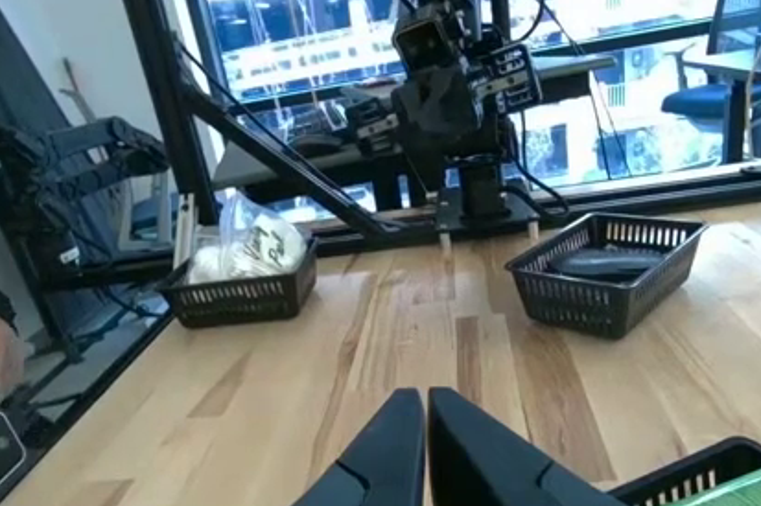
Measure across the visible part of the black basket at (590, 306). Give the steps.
Physical span ≈ 15.3 cm
Edge pixels: (507, 265), (683, 283)
Span in the image = √((683 - 507)² + (283 - 265)²) = 177 px
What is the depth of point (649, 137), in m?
3.358
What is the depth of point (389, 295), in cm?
62.9
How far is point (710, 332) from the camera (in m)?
0.454
